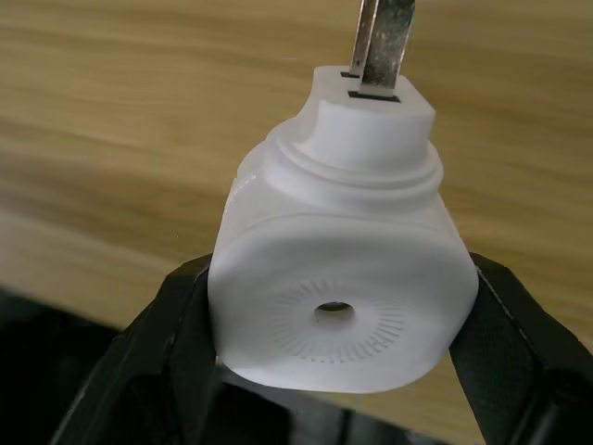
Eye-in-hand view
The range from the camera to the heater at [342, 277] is 0.068 m.
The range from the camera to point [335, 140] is 0.063 m.
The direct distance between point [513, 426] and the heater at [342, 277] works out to 0.040 m.
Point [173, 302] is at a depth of 0.071 m.
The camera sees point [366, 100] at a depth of 0.065 m.
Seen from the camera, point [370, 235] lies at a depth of 0.063 m.
